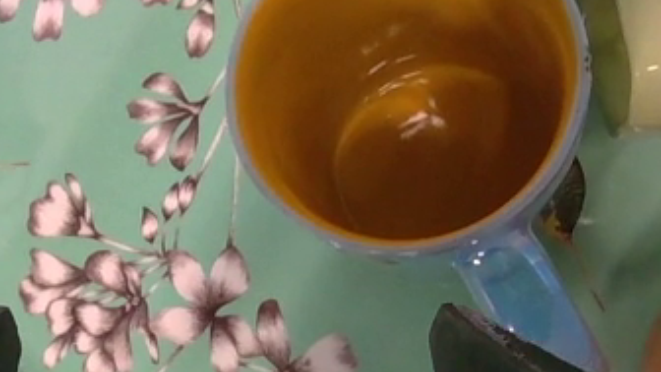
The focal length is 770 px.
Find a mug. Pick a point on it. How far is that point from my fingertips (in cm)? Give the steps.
Where the fingertips would meet: pixel (222, 322), depth ≈ 14.9 cm
Mug: pixel (410, 77), depth ≈ 28.2 cm
Ahead = object depth - fingertip depth = 28.2 - 14.9 = 13.3 cm
Right of the fingertips ≈ 6.8 cm
Down from the fingertips ≈ -7.4 cm
Distance = sqrt(ahead^2 + right^2 + down^2) = sqrt(13.3^2 + 6.8^2 + (-7.4)^2) = 16.7 cm
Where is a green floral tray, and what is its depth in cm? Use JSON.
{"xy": [209, 349], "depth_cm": 31.1}
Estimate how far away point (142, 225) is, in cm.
32.8
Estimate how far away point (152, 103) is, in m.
0.333
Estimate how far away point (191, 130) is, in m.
0.325
